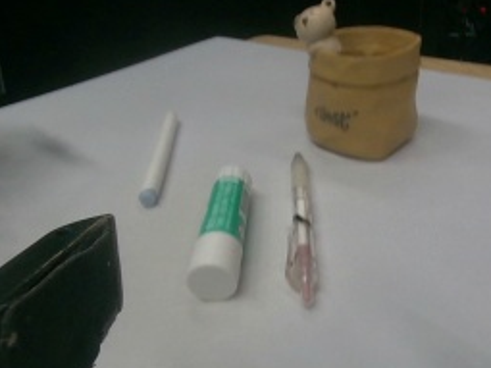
Tap the pinkish pen seen at [303, 232] on its side farthest from the white pen seen at [158, 157]. Does it scoot right or left as the camera sees it?
(1) left (2) right
(1)
Is pulling the white pen seen at [158, 157] to the right in the photo a way to move it away from the pinkish pen seen at [303, 232]?
(1) yes (2) no
(2)
